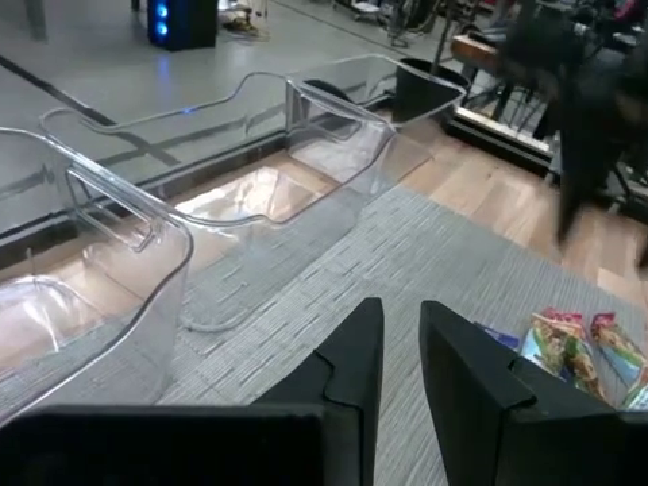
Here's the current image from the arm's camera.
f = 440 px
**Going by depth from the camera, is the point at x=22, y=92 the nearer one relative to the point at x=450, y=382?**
Nope

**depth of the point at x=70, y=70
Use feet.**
8.8 ft

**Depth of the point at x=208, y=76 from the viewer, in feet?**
9.9 ft

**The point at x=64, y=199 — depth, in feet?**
1.1 ft

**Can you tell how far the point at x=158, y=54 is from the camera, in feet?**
10.5 ft

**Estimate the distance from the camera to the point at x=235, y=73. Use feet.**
10.3 ft

